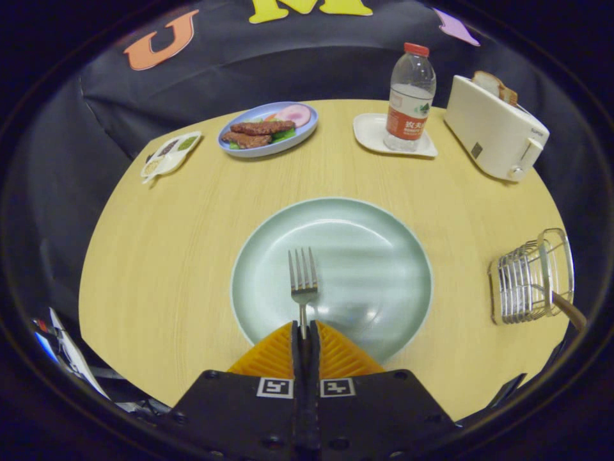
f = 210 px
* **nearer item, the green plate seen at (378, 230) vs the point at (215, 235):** green plate seen at (378, 230)
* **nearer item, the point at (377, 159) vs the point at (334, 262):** point at (334, 262)
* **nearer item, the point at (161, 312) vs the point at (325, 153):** point at (161, 312)
